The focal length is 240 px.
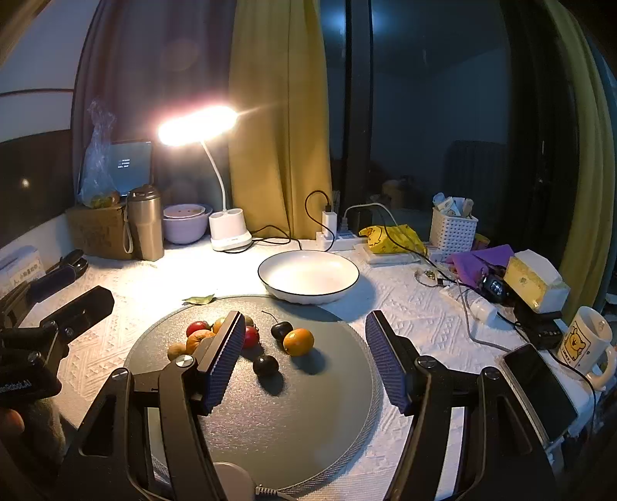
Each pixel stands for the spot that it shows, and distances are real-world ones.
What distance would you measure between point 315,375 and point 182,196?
62.6 centimetres

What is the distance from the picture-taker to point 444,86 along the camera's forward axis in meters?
0.52

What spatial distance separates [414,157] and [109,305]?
0.75 meters

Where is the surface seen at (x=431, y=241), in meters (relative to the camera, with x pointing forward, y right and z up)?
(0.556, 0.328, 0.028)

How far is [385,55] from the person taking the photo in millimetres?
475

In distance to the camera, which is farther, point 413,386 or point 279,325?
point 279,325

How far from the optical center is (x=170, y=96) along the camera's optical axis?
476 millimetres

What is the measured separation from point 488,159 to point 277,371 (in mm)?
948

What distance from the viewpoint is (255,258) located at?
527 mm

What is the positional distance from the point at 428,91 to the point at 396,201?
1.240 feet

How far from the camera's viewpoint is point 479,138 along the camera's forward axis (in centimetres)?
60.4

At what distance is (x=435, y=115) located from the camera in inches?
22.15

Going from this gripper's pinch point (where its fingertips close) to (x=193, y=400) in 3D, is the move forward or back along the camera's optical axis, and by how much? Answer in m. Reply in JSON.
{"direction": "back", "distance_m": 0.071}

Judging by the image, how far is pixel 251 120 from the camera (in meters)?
0.48

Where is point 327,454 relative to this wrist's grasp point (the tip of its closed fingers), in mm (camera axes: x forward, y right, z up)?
(24, 18, -144)

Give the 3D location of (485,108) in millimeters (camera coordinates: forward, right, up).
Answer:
(555, 655, 520)

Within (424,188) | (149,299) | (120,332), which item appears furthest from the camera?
(424,188)

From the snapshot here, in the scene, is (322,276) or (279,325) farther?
(322,276)

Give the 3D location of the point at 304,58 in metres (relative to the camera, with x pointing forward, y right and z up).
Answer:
(0.411, -0.003, 0.442)

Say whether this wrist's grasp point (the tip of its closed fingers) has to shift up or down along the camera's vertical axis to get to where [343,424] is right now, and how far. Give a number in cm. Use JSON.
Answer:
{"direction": "down", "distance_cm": 13.1}

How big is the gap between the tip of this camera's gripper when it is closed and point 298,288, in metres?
0.28

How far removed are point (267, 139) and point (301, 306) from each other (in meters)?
0.38

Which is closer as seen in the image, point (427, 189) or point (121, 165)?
point (121, 165)

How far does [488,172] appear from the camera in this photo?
66.4 cm

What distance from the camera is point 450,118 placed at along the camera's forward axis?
1.866 feet

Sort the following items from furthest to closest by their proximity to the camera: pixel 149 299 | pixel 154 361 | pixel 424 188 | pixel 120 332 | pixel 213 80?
pixel 424 188, pixel 213 80, pixel 149 299, pixel 120 332, pixel 154 361

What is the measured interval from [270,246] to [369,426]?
0.48 meters
